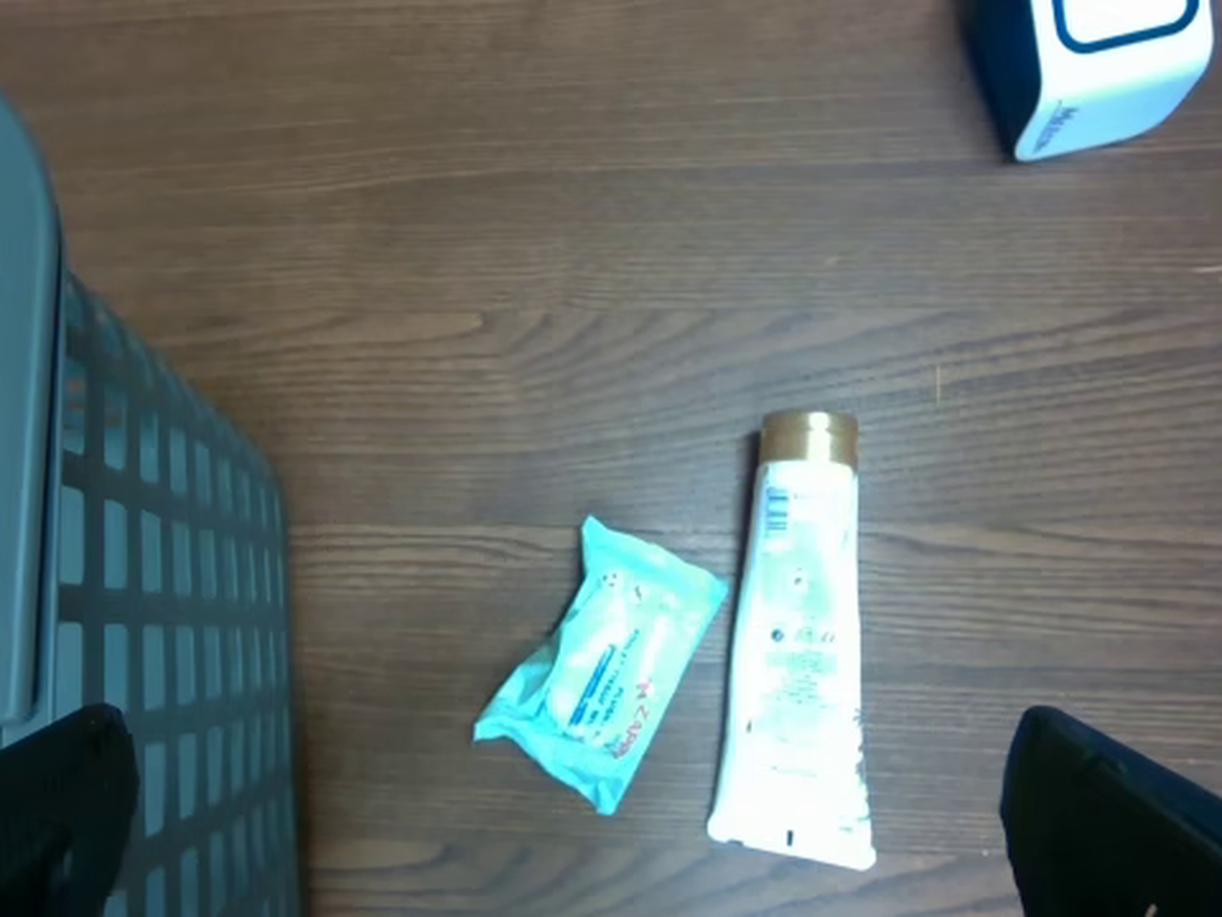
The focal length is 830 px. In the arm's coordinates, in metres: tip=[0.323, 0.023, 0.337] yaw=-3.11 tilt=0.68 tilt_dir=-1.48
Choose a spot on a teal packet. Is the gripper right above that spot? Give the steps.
Teal packet: pixel (579, 704)
Where the gripper would land: (582, 675)
Error right in the picture ≈ -0.001 m
Error up in the picture ≈ -0.013 m
Picture right, in the arm's axes = (cos(yaw), sin(yaw)) = (cos(-3.11), sin(-3.11)) = (-1.000, -0.032)
Picture up, in the arm's axes = (-sin(yaw), cos(yaw)) = (0.032, -1.000)
Move = error right × picture right + error up × picture up = -0.001 × (-1.000, -0.032) + (-0.013) × (0.032, -1.000) = (0.001, 0.013) m
Target = tip + move = (0.323, 0.023) + (0.001, 0.013) = (0.324, 0.036) m
Length of the move = √(0.001² + 0.013²) = 0.013 m
Lined up (within 0.02 m)? 0.013 < 0.02, so yes
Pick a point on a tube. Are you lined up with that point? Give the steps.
Tube: pixel (793, 793)
Where the gripper would land: (582, 675)
Error right in the picture ≈ 0.098 m
Error up in the picture ≈ -0.052 m
Picture right, in the arm's axes = (cos(yaw), sin(yaw)) = (cos(-3.11), sin(-3.11)) = (-1.000, -0.032)
Picture up, in the arm's axes = (-sin(yaw), cos(yaw)) = (0.032, -1.000)
Move = error right × picture right + error up × picture up = 0.098 × (-1.000, -0.032) + (-0.052) × (0.032, -1.000) = (-0.100, 0.049) m
Target = tip + move = (0.323, 0.023) + (-0.100, 0.049) = (0.223, 0.072) m
Length of the move = √((-0.100)² + 0.049²) = 0.111 m
Lined up (within 0.02 m)? 0.111 ≥ 0.02, so no
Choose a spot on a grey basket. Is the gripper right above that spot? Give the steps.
Grey basket: pixel (11, 523)
Where the gripper would land: (582, 675)
Error right in the picture ≈ -0.116 m
Error up in the picture ≈ 0.037 m
Picture right, in the arm's axes = (cos(yaw), sin(yaw)) = (cos(-3.11), sin(-3.11)) = (-1.000, -0.032)
Picture up, in the arm's axes = (-sin(yaw), cos(yaw)) = (0.032, -1.000)
Move = error right × picture right + error up × picture up = -0.116 × (-1.000, -0.032) + 0.037 × (0.032, -1.000) = (0.117, -0.033) m
Target = tip + move = (0.323, 0.023) + (0.117, -0.033) = (0.440, -0.010) m
Length of the move = √(0.117² + (-0.033)²) = 0.122 m
Lined up (within 0.02 m)? 0.122 ≥ 0.02, so no
